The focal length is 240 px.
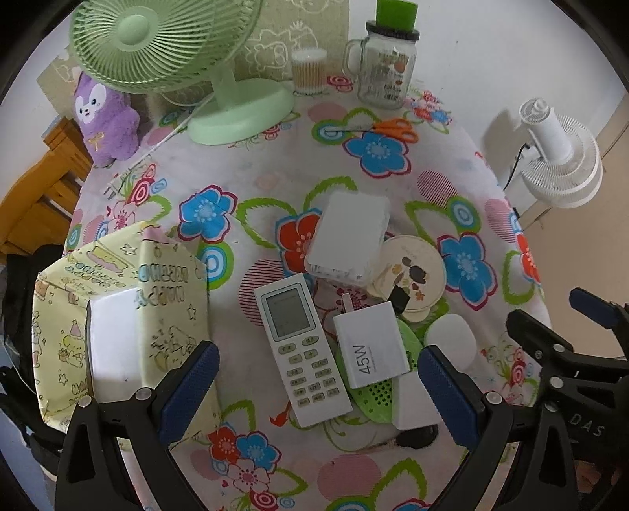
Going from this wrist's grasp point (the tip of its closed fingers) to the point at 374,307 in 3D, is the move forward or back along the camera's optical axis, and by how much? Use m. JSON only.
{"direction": "forward", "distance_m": 0.044}

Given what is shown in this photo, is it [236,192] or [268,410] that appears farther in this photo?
[236,192]

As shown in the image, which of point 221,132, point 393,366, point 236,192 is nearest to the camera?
point 393,366

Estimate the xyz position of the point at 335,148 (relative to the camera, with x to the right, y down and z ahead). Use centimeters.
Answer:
(2.4, -15.5, 26.9)

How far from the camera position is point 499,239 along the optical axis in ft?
0.744

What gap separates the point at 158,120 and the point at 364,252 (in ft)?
1.537

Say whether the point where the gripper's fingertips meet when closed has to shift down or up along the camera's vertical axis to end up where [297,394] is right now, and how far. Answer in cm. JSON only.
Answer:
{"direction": "down", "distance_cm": 5.7}

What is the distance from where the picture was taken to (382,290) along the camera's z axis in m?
0.205

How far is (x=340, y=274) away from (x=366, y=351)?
6.2 centimetres

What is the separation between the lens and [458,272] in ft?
0.708

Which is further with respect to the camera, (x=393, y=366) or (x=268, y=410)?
(x=268, y=410)

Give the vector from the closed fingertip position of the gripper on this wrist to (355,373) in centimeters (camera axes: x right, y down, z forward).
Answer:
(2.8, 3.5, 2.9)

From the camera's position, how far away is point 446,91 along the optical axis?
1.233ft

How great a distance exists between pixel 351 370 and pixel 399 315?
0.072 metres

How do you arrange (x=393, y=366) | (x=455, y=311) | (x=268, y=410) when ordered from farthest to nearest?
1. (x=455, y=311)
2. (x=268, y=410)
3. (x=393, y=366)

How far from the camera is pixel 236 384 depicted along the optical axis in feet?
0.622

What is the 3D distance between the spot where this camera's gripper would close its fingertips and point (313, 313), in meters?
0.060

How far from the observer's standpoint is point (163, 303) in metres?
0.134

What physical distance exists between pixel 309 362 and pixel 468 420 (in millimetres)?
133

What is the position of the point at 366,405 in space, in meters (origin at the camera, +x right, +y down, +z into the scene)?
(0.041, 0.108, 0.175)

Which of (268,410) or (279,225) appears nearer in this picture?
(268,410)

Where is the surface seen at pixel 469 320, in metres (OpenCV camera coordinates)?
(0.150, 0.046, 0.200)

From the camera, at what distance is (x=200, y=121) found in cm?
27.8

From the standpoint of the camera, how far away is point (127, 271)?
16.7 centimetres

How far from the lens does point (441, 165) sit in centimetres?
26.1

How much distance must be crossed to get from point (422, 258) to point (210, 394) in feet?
0.737

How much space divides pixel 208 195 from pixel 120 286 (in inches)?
5.68
